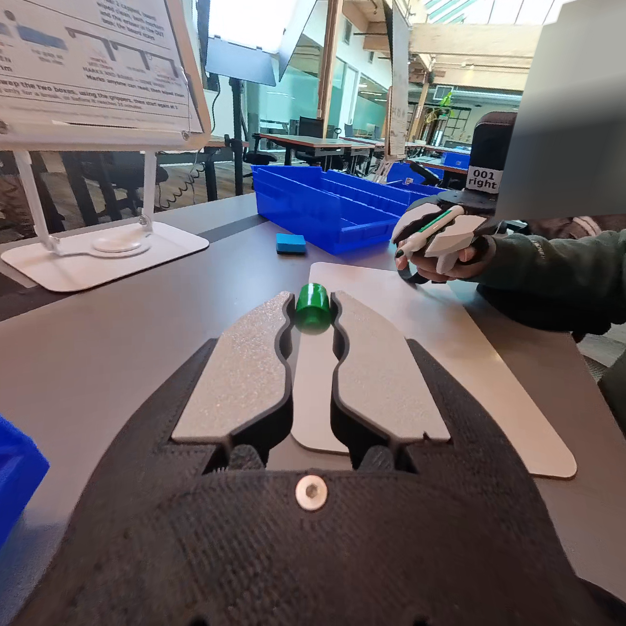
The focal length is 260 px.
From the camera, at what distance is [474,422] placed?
0.220 feet

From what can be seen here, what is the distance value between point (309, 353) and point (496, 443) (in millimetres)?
214

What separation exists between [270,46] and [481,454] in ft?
3.102

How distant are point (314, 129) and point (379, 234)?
512.5 centimetres

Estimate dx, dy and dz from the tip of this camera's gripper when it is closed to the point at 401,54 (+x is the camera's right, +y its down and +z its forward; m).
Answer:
(0.329, -0.954, 0.835)

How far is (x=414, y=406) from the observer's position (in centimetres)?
7.1

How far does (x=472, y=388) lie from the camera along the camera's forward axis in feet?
0.846

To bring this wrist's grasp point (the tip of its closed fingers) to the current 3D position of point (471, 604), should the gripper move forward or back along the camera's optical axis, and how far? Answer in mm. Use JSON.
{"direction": "back", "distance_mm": 106}

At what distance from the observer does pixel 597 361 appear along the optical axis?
58.53 inches

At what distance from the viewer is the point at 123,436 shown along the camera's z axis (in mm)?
63

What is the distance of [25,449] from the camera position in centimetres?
12.8

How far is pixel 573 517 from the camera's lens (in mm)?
176

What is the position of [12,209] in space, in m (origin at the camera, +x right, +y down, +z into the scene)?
(-1.295, -0.446, 1.132)

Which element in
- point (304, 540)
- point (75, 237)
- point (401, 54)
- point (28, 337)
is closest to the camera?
point (304, 540)

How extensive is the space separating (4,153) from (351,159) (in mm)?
4282

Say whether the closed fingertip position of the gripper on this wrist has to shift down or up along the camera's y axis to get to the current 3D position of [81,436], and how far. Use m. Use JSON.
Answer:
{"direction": "down", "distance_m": 0.094}

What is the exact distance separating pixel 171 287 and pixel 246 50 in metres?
0.705

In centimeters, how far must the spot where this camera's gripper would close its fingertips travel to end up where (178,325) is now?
20.2

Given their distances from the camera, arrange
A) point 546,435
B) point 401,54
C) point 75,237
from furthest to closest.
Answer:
1. point 401,54
2. point 75,237
3. point 546,435

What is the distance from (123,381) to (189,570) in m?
0.228

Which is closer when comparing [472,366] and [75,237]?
[472,366]

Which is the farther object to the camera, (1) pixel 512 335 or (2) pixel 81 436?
(1) pixel 512 335

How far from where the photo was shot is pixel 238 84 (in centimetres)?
72.5

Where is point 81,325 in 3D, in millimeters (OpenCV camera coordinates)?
(-234, 13, 266)

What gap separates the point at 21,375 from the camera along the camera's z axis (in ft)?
0.701

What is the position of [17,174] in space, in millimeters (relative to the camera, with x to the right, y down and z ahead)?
(-1231, -577, 1095)

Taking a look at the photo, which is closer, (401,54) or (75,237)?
(75,237)
